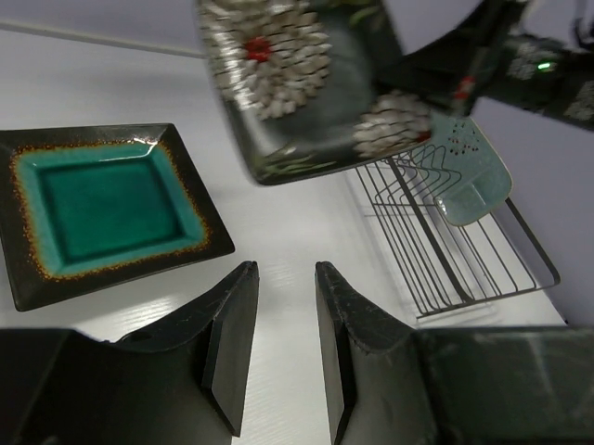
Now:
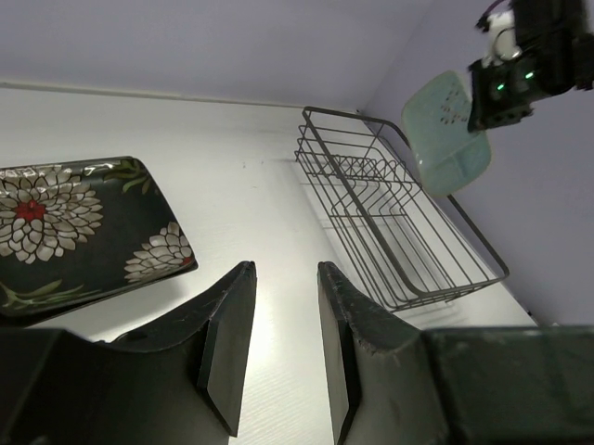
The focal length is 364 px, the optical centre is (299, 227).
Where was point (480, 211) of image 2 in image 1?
[531, 209]
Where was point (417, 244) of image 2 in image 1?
[460, 239]
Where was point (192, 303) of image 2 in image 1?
on the gripper
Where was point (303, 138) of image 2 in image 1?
hidden
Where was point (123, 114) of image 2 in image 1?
[163, 76]
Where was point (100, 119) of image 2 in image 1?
[139, 80]
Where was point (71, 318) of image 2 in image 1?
[102, 296]
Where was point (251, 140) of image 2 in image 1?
hidden
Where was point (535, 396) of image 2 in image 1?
on the gripper
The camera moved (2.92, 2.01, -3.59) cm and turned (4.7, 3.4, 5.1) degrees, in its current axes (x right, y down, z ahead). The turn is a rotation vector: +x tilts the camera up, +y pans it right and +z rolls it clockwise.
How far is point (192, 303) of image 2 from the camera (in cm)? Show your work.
In image 1: it moves with the camera, so can't triangulate
Depth by eye: about 9.7 cm
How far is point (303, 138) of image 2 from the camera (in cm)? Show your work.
In image 1: hidden, so can't triangulate
Depth by eye: about 76.4 cm
